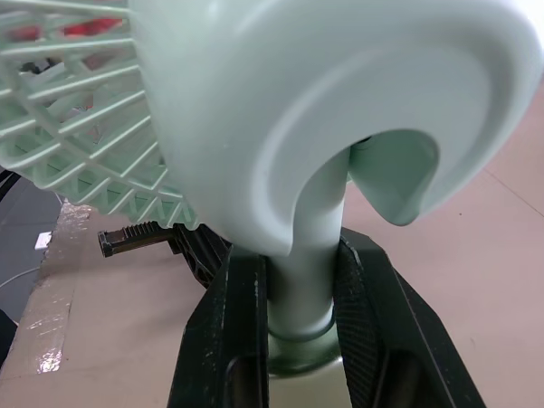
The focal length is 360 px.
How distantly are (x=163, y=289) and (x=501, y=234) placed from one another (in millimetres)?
245

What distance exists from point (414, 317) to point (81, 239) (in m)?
0.27

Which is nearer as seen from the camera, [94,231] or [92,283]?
[92,283]

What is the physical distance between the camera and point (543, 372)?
18.2 cm

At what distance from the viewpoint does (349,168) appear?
0.234 ft

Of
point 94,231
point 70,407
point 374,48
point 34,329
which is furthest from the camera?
point 94,231

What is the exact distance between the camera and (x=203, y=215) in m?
0.06

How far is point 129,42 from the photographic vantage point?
0.06m

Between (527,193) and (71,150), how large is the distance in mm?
347

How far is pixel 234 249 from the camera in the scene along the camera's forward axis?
7.6 centimetres

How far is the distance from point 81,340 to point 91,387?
0.03 metres

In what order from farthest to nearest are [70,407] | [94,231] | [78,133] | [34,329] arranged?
1. [94,231]
2. [34,329]
3. [70,407]
4. [78,133]

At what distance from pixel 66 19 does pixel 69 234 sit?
0.25 meters

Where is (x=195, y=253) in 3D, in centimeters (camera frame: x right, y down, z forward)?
(-4.1, 2.7, 19.0)

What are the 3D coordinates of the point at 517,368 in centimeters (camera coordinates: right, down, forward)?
(12.8, 8.6, 18.3)

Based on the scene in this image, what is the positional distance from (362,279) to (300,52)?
4.2 centimetres

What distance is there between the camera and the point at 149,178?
0.08 meters

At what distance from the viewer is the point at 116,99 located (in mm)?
70

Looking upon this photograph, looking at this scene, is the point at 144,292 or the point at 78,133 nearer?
the point at 78,133

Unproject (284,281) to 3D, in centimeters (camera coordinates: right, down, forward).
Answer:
(0.3, 1.8, 8.1)

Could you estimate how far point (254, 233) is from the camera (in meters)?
0.06

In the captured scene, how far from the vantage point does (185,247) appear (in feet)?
0.67

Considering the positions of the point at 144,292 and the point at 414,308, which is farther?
the point at 144,292
